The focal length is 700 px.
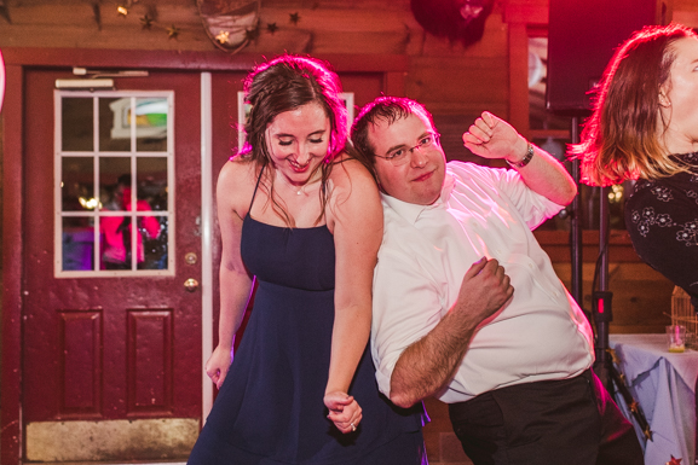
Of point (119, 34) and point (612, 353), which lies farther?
point (119, 34)

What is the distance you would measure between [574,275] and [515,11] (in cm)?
166

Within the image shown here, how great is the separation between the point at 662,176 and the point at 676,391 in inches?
54.6

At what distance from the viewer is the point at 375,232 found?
5.13 ft

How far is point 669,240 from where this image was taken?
57.4 inches

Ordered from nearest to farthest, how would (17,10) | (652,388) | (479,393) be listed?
(479,393) < (652,388) < (17,10)

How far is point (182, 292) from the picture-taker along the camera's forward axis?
3834 mm

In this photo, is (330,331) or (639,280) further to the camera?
(639,280)

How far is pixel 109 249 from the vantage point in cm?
383

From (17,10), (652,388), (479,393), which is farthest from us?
(17,10)

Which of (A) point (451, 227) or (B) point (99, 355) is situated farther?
(B) point (99, 355)

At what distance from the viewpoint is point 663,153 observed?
5.00ft

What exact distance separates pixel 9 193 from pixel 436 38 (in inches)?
95.9

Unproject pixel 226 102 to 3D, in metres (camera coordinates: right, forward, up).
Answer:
(-0.67, 3.88, 0.72)

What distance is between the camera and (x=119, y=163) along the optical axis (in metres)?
3.85

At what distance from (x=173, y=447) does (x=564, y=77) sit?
8.89 ft

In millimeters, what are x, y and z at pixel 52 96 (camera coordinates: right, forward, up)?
(-1590, 3785, 733)

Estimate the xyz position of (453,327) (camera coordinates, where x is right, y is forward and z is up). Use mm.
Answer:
(206, 1397, -190)

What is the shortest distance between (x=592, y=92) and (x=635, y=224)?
1.51 meters

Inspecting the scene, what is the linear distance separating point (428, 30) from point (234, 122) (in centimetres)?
119

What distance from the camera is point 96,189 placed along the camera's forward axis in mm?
3835

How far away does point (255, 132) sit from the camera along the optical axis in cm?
166

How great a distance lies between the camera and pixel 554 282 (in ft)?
5.43
